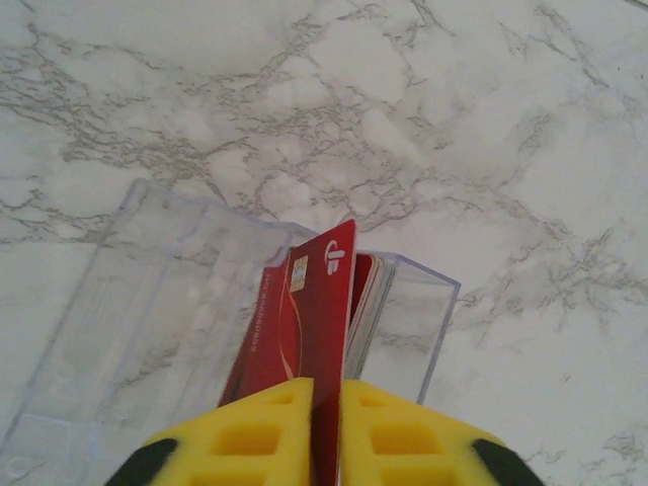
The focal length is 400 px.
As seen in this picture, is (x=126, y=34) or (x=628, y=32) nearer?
(x=126, y=34)

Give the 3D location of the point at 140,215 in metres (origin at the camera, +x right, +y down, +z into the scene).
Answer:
(-0.080, -0.014, 0.173)

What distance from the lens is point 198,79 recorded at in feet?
0.60

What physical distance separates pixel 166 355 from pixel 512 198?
0.23 metres

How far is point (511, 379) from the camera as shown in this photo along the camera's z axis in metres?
0.26

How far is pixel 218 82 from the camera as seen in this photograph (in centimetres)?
18.7

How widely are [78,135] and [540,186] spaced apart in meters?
0.27

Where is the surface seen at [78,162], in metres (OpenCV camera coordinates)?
(-0.102, -0.035, 0.164)

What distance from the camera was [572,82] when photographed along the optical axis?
28.8 centimetres

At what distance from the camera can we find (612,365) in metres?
0.30

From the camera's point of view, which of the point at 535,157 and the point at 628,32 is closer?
the point at 535,157

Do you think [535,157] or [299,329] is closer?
[299,329]

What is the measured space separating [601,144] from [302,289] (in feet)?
0.96

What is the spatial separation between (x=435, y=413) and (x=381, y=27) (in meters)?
0.22

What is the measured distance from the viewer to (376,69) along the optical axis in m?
0.22

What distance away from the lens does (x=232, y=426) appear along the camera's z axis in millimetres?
70

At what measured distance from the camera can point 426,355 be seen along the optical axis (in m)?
0.23

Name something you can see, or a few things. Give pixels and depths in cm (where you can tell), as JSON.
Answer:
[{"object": "red credit card", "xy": [322, 304], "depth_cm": 10.6}, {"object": "clear plastic stand", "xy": [142, 294]}]
